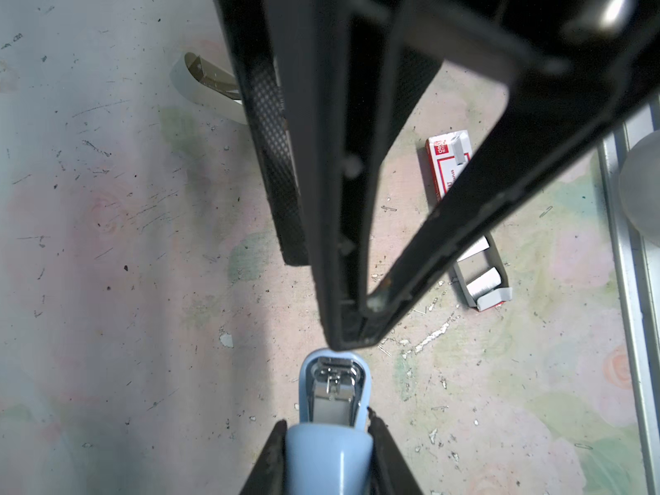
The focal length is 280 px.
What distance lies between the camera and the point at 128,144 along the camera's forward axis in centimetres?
24.0

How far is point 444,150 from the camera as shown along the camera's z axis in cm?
21.7

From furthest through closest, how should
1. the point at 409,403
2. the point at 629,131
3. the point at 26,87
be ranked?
the point at 26,87, the point at 629,131, the point at 409,403

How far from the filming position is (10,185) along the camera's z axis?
239mm

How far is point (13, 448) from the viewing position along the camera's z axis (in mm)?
211

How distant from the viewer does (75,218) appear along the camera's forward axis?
233 millimetres

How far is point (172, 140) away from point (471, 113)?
247mm

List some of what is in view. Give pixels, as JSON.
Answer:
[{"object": "light-blue stapler", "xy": [333, 386]}, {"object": "red-and-white box", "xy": [449, 171]}]

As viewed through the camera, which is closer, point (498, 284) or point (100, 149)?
point (498, 284)

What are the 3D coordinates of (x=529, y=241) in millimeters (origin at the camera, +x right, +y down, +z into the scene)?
(156, -3, 220)

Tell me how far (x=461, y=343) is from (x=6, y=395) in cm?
37.1

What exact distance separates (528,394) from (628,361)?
0.079 metres

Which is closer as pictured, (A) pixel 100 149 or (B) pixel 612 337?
(B) pixel 612 337

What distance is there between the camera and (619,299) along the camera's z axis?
0.698 feet

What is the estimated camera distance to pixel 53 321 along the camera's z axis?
22.3 centimetres

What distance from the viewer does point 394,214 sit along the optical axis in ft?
0.738

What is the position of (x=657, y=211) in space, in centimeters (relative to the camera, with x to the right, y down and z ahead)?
(22.9, -2.3, 20.0)

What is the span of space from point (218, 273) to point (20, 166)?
0.195 m
